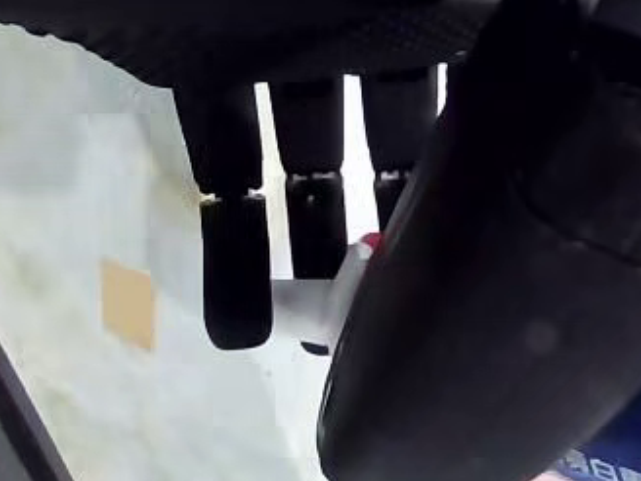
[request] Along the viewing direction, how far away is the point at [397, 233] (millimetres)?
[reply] Roughly 67 millimetres from the viewpoint.
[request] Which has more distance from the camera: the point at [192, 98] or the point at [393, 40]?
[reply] the point at [192, 98]
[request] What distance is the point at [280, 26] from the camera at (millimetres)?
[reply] Maybe 66 millimetres.
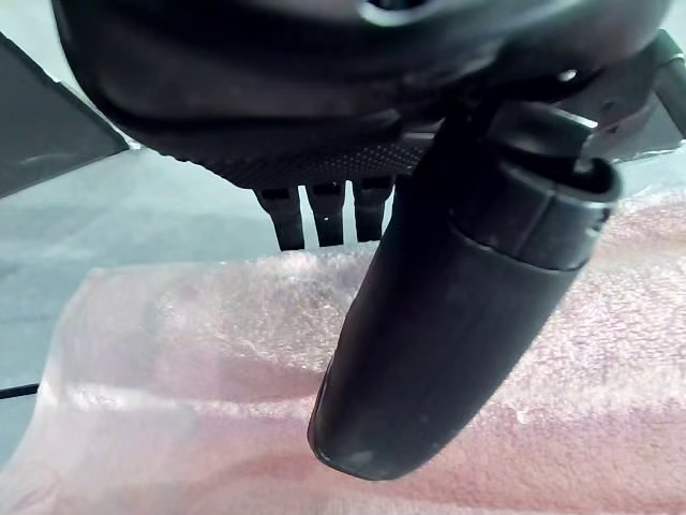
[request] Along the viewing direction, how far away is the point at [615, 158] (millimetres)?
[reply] Roughly 70 millimetres from the viewpoint.
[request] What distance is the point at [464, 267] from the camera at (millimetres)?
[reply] Maybe 51 millimetres.
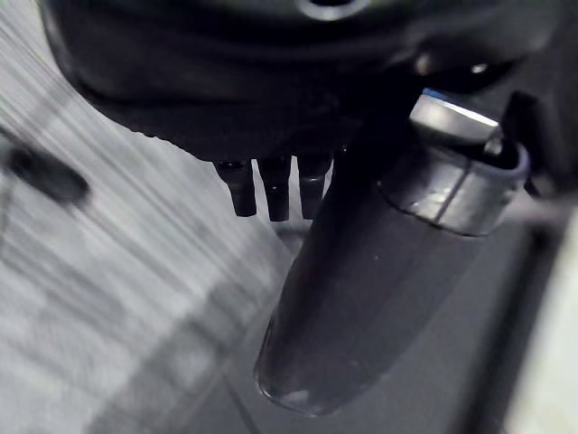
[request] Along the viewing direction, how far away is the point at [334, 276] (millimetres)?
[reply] Roughly 68 millimetres from the viewpoint.
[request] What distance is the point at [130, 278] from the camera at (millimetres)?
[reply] Maybe 626 millimetres.
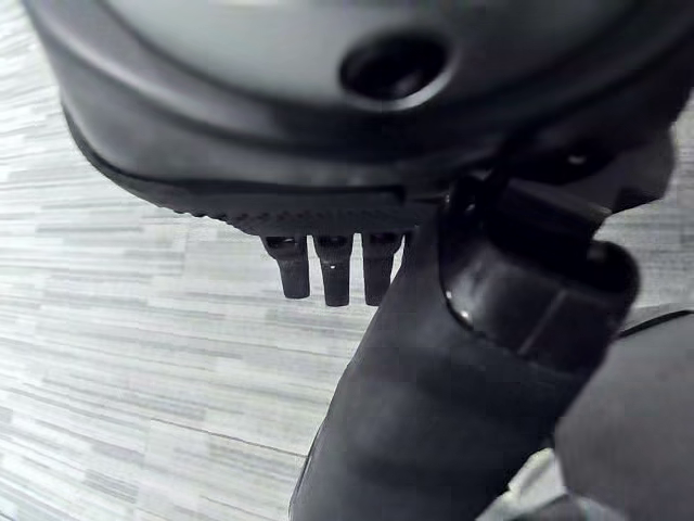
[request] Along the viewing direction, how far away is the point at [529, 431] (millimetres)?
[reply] Roughly 80 millimetres from the viewpoint.
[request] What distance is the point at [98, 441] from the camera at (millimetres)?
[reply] Maybe 766 millimetres.
